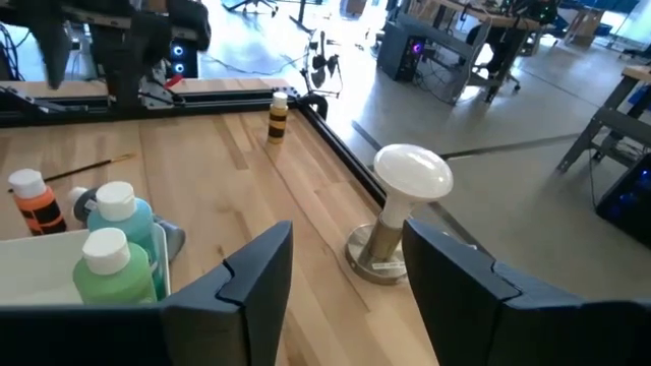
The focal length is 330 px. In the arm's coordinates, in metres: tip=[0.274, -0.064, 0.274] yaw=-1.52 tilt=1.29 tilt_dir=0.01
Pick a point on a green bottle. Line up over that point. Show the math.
Green bottle: pixel (112, 273)
Going straight down, the gripper lands: below the image
Error right in the image ~ -0.146 m
Error up in the image ~ 0.074 m
Image right, in the arm's axes = (cos(yaw), sin(yaw)) = (cos(-1.52), sin(-1.52)) = (0.051, -0.999)
Image up, in the arm's axes = (-sin(yaw), cos(yaw)) = (0.999, 0.051)
Move = error right * image right + error up * image up = -0.146 * (0.051, -0.999) + 0.074 * (0.999, 0.051) = (0.066, 0.150) m
Goal = tip + move = (0.274, -0.064) + (0.066, 0.150) = (0.340, 0.086) m
Distance to move = sqrt(0.066**2 + 0.150**2) = 0.164 m
Lined up already (within 0.02 m)? 0.164 >= 0.02, so no
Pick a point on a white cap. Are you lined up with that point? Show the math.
White cap: pixel (107, 254)
Going straight down, the gripper lands: below the image
Error right in the image ~ -0.145 m
Error up in the image ~ 0.074 m
Image right, in the arm's axes = (cos(yaw), sin(yaw)) = (cos(-1.52), sin(-1.52)) = (0.051, -0.999)
Image up, in the arm's axes = (-sin(yaw), cos(yaw)) = (0.999, 0.051)
Move = error right * image right + error up * image up = -0.145 * (0.051, -0.999) + 0.074 * (0.999, 0.051) = (0.067, 0.149) m
Goal = tip + move = (0.274, -0.064) + (0.067, 0.149) = (0.341, 0.085) m
Distance to move = sqrt(0.067**2 + 0.149**2) = 0.163 m
Lined up (within 0.02 m)? 0.163 >= 0.02, so no
